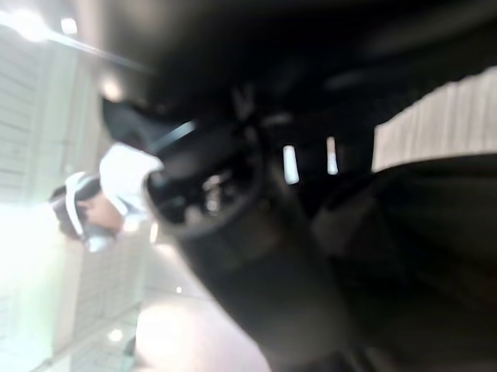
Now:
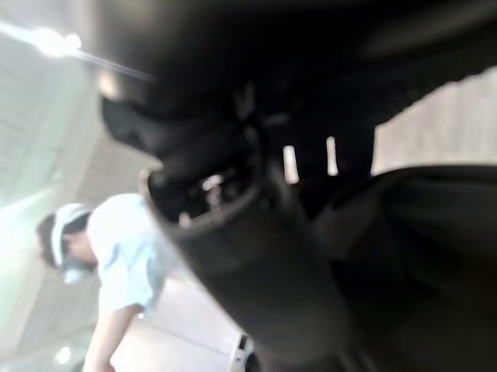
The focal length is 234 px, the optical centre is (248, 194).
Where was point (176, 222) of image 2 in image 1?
on the gripper
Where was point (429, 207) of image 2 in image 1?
moved
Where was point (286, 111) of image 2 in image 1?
on the gripper
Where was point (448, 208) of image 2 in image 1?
moved
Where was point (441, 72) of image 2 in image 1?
on the gripper
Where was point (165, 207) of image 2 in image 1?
on the gripper
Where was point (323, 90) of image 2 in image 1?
on the gripper
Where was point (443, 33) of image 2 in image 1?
on the gripper
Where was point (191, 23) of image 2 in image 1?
on the gripper
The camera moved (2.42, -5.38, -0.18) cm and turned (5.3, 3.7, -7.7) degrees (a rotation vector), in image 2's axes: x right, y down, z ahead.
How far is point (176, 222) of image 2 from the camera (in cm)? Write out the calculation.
Match in image 1: it moves with the camera, so can't triangulate
Estimated depth ≈ 5.7 cm
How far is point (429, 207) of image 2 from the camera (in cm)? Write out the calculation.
Match in image 1: it moved, so can't triangulate
Estimated depth ≈ 9.1 cm
